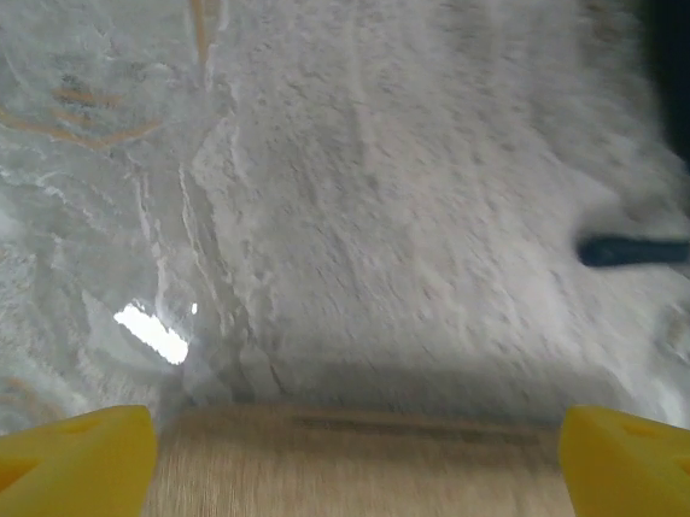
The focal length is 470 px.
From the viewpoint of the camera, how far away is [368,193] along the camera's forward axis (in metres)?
0.144

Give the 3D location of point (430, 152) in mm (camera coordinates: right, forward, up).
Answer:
(26, 143, 32)

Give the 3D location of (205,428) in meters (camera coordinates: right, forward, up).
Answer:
(-0.039, 0.131, -0.047)

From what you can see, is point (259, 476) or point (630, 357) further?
point (630, 357)

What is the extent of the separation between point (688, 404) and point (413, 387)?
98mm

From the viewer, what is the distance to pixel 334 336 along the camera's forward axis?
0.500ft

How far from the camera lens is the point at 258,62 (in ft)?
0.443

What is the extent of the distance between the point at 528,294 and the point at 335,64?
0.094m

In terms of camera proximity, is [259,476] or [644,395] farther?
[644,395]

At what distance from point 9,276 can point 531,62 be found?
0.560 feet

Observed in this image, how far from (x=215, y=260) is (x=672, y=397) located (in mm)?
162

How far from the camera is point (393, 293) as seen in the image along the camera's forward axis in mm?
151

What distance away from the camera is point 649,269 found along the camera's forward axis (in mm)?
155

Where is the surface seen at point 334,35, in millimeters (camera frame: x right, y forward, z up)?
(-3, 135, 64)

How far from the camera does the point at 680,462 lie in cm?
6.9

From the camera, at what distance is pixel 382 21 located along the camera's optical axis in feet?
0.444

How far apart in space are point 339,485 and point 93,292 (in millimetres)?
93

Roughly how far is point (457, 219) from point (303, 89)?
0.061 metres

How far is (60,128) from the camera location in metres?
0.135

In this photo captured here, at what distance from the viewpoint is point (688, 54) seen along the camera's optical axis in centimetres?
13.5
